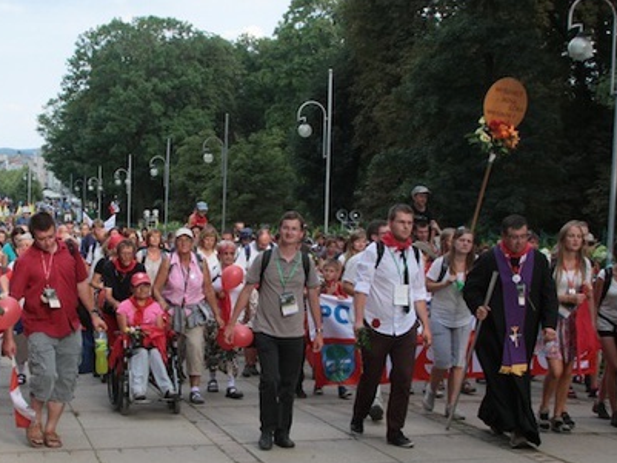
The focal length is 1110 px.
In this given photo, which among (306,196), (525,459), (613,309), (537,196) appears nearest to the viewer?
(525,459)

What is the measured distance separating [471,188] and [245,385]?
2532 cm

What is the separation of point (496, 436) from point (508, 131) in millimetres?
3484

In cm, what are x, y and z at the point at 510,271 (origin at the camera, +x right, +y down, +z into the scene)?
(168, 34, 943)

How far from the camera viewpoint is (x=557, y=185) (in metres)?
38.5

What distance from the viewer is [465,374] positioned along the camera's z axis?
11006mm

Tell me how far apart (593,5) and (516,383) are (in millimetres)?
31996

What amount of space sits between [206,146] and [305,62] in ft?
62.2

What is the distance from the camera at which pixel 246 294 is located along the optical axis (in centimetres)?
963

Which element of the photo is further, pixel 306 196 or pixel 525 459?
pixel 306 196

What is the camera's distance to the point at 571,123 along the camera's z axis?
135 feet

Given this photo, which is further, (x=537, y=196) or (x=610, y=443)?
(x=537, y=196)

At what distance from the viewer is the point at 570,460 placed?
29.0 ft

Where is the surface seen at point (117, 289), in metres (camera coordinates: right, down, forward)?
(-1.99, 0.61, 11.50)

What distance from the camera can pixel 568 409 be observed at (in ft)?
38.7

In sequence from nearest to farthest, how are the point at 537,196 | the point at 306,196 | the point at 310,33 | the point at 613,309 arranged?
1. the point at 613,309
2. the point at 537,196
3. the point at 306,196
4. the point at 310,33

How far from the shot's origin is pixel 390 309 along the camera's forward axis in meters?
9.32

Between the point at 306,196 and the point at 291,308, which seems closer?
the point at 291,308

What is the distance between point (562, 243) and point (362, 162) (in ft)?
155

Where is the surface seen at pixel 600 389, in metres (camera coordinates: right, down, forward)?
(2.94, 1.60, 11.37)

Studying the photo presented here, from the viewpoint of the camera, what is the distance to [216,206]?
5917cm

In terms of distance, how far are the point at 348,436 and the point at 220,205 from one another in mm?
49158

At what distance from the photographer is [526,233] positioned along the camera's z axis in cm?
954
